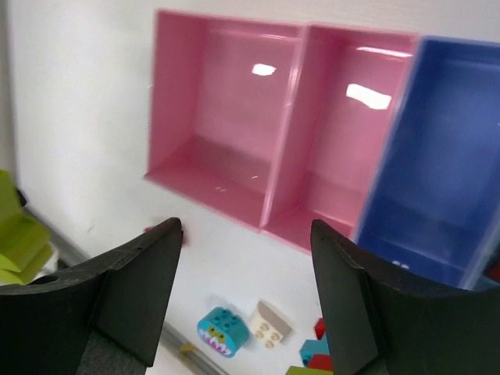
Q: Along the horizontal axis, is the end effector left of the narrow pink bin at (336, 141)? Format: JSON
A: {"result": true}
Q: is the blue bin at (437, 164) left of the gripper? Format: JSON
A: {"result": false}
